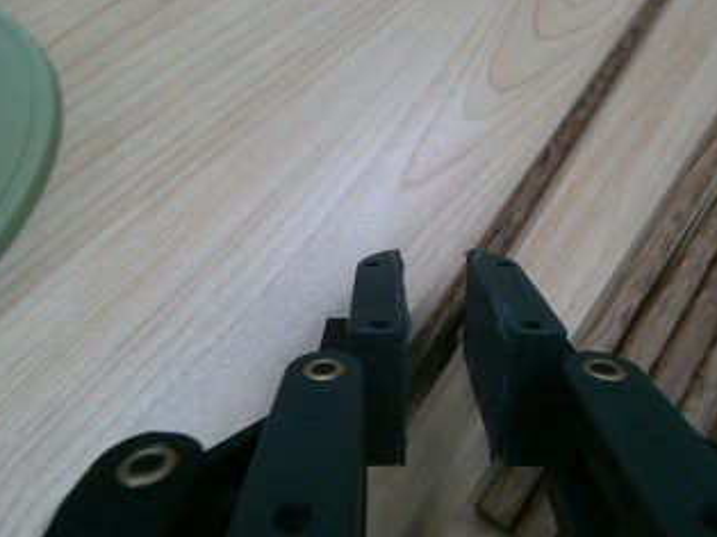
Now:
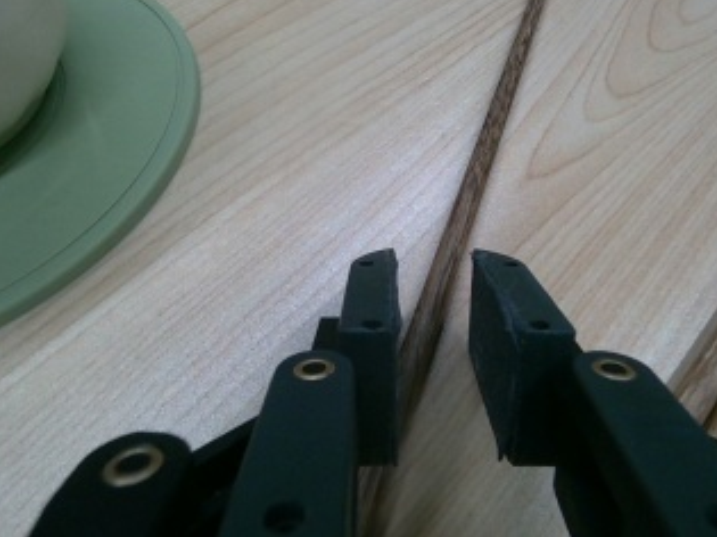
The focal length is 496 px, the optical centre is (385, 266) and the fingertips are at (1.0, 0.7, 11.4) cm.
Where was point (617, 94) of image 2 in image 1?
[499, 88]
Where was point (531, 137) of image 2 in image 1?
[409, 142]
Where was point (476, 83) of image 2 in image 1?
[355, 86]
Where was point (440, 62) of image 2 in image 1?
[318, 66]
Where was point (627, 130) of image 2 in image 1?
[507, 127]
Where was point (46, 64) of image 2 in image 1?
out of view
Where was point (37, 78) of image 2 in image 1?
out of view
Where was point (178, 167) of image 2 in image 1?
[35, 204]
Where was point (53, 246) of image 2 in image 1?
out of view
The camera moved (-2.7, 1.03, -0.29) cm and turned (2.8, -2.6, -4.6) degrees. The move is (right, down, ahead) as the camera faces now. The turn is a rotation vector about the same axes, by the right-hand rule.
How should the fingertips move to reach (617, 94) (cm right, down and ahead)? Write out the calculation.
In image 1: (499, 88)
Lens distortion: small
Without the rotation = (499, 88) rotated by (-2.8, 2.6, 4.6) degrees = (534, 123)
Parallax in x = 534 − 617 = -83 px
Pixels from centre = 534 − 385 = 149 px
Depth = (focal length × move right − pixels from centre × move ahead) / parallax = (496 × (-2.7) − 149 × (-0.29)) / (-83) = (-1339.2 − (-43.21)) / (-83) = -1295.99 / (-83) = 15.6 cm
Right of the camera = (x − centre x) × depth / focal length = (617 − 385) × 15.6 / 496 = 7.3 cm
Down from the camera = (y − centre y) × depth / focal length = (94 − 266) × 15.6 / 496 = -5.4 cm
From the fingertips = (right, down, depth) − fingertips = (7.3, -5.4, 15.6) − (1.0, 0.7, 11.4) = (6.3, -6.1, 4.2) cm
Between the fingers? no
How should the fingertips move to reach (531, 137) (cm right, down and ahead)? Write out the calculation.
In image 1: (409, 142)
Lens distortion: small
Without the rotation = (409, 142) rotated by (-2.8, 2.6, 4.6) degrees = (440, 170)
Parallax in x = 440 − 531 = -91 px
Pixels from centre = 440 − 385 = 55 px
Depth = (focal length × move right − pixels from centre × move ahead) / parallax = (496 × (-2.7) − 55 × (-0.29)) / (-91) = (-1339.2 − (-15.95)) / (-91) = -1323.25 / (-91) = 14.5 cm
Right of the camera = (x − centre x) × depth / focal length = (531 − 385) × 14.5 / 496 = 4.3 cm
Down from the camera = (y − centre y) × depth / focal length = (137 − 266) × 14.5 / 496 = -3.8 cm
From the fingertips = (right, down, depth) − fingertips = (4.3, -3.8, 14.5) − (1.0, 0.7, 11.4) = (3.3, -4.5, 3.1) cm
Between the fingers? no
